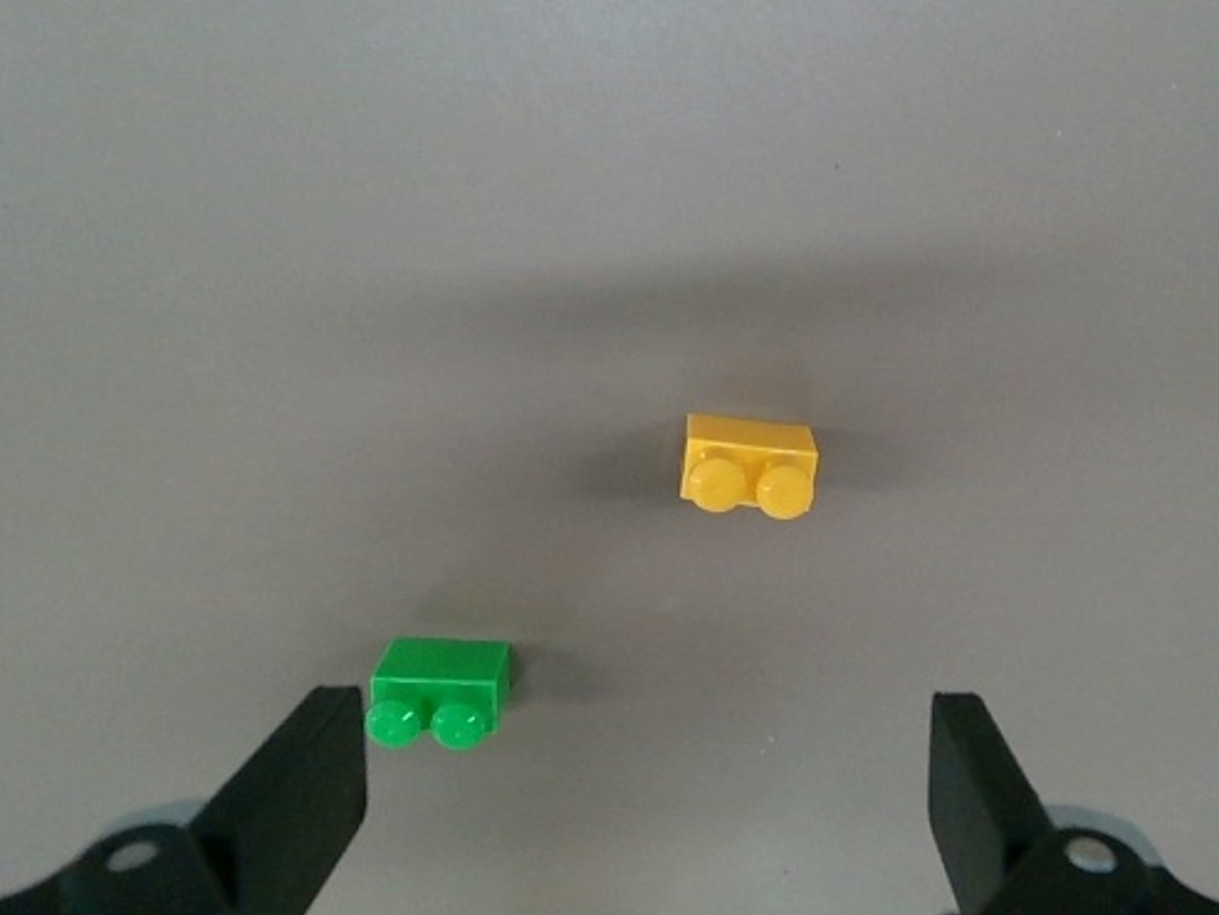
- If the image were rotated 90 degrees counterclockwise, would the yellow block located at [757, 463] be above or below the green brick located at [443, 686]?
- Above.
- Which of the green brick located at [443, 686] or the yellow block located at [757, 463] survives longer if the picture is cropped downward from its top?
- The green brick.
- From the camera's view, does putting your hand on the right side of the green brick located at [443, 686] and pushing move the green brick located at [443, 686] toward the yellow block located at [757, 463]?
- No.
